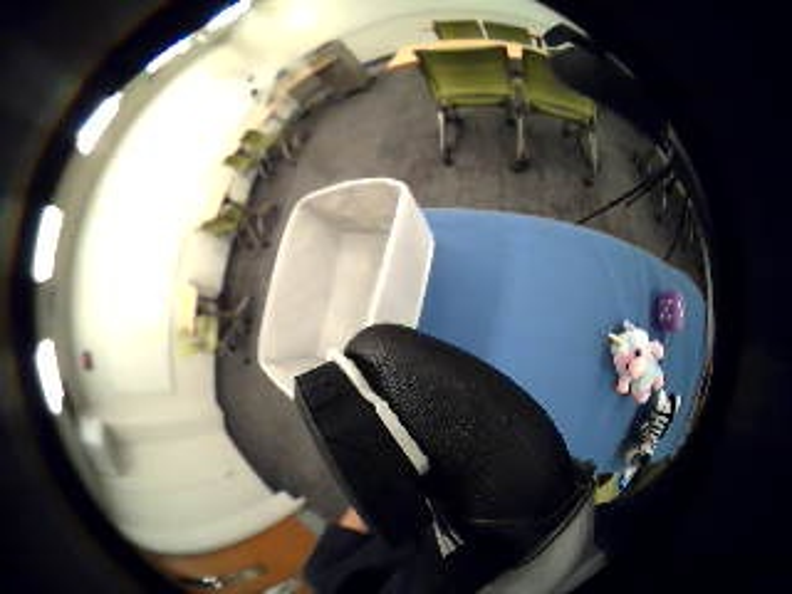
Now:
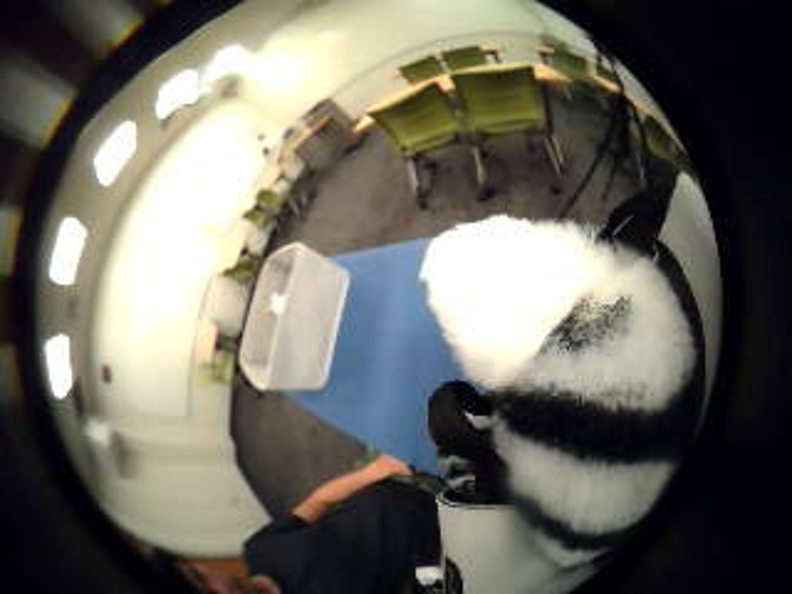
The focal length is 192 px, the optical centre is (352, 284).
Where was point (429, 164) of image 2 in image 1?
[453, 119]
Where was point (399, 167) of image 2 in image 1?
[420, 116]
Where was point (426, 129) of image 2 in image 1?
[474, 86]
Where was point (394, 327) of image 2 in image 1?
[509, 330]
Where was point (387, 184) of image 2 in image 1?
[402, 133]
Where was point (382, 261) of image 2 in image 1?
[488, 238]
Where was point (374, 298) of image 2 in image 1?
[481, 288]
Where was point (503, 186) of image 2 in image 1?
[537, 163]
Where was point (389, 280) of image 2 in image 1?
[501, 267]
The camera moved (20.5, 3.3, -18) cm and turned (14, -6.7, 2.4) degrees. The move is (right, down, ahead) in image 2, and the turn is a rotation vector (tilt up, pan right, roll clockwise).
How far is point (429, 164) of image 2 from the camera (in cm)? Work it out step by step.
Match in image 1: (453, 119)
Lens distortion: too large to triangulate
Estimated depth: about 141.7 cm
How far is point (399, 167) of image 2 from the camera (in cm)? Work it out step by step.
Match in image 1: (420, 116)
Lens distortion: too large to triangulate
Estimated depth: about 170.7 cm
